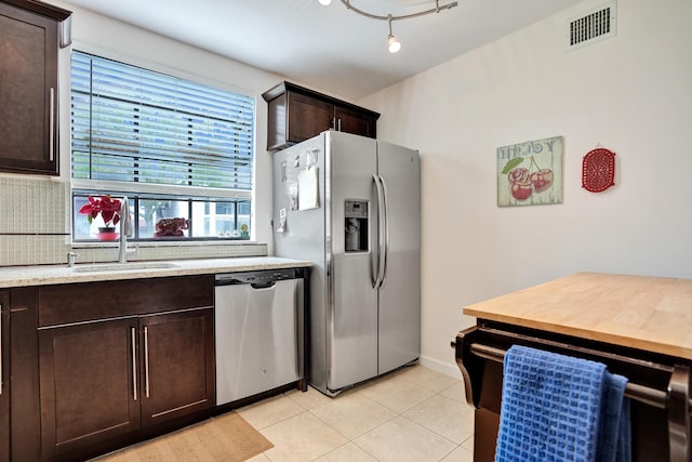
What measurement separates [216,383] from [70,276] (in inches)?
39.9

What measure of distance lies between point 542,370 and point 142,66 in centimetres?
297

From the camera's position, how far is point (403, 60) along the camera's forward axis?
9.45 feet

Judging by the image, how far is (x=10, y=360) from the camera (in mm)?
1545

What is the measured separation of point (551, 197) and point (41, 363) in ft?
9.87

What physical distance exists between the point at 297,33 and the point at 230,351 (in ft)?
7.36

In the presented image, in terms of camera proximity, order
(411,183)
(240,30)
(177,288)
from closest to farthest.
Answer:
(177,288) < (240,30) < (411,183)

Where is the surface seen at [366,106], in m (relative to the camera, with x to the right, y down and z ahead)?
(0.21, -1.34, 3.70)

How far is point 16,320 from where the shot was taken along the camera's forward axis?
1554mm

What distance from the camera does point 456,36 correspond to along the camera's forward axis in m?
2.53

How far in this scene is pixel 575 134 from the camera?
7.27ft

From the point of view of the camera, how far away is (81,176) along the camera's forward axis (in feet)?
7.51

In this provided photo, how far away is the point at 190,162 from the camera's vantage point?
108 inches

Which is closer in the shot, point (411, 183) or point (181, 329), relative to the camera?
point (181, 329)

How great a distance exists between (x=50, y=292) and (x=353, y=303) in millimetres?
1742

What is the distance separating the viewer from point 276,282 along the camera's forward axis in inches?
94.9

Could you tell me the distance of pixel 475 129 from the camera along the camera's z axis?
2.74 m

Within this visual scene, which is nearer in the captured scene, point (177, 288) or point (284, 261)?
point (177, 288)

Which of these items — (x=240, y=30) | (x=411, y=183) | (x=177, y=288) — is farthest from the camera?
(x=411, y=183)

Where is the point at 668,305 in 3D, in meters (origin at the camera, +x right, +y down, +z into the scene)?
(1.01, 0.23, 1.08)

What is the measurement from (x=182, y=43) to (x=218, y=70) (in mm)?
308

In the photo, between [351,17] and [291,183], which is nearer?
[351,17]

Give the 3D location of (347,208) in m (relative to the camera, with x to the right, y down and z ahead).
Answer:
(0.01, -0.17, 2.59)
